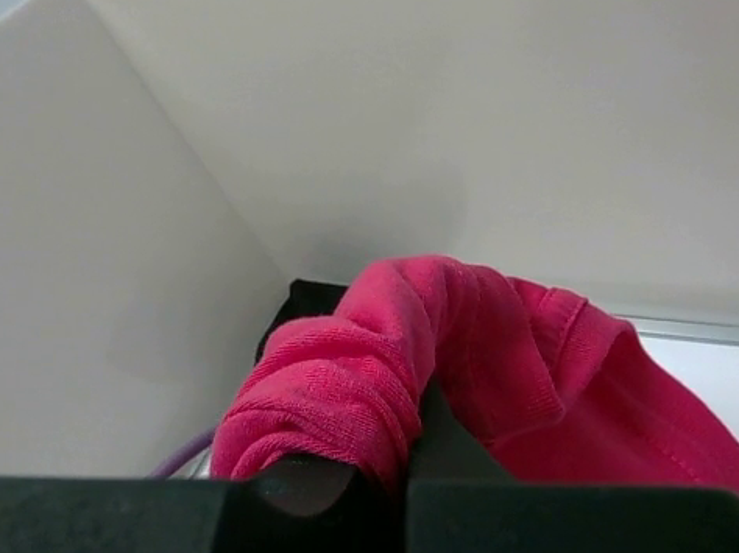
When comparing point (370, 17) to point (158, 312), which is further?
point (158, 312)

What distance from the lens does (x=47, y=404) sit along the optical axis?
75.8 cm

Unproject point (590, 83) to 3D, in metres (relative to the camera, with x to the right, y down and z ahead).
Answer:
(0.202, -0.177, 0.548)

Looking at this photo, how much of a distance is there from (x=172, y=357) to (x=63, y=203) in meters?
0.26

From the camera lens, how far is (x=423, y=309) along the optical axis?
0.403 feet

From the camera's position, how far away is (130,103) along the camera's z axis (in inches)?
32.46

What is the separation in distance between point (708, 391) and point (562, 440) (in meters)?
0.59

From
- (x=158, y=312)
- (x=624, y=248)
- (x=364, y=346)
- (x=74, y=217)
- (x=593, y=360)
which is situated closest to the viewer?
(x=364, y=346)

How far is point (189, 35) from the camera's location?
2.406 feet

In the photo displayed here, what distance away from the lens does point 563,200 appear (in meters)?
0.67

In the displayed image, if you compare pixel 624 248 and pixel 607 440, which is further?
pixel 624 248

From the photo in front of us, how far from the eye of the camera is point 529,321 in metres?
0.16

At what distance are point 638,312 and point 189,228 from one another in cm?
63.3

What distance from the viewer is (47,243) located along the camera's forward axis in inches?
29.48

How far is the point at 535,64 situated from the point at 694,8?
0.14 meters

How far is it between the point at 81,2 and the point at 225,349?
0.51m

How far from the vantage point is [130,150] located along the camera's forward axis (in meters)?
0.83

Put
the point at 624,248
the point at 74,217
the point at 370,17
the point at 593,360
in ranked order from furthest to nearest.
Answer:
the point at 74,217
the point at 624,248
the point at 370,17
the point at 593,360

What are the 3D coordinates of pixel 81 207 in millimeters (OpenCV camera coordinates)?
(-348, -83, 780)

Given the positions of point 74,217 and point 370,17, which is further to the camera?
point 74,217

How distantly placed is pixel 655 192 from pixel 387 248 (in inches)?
15.32

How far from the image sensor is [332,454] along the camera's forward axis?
0.09 meters

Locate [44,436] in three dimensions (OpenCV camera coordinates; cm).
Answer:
(-38.5, 19.2, 75.6)
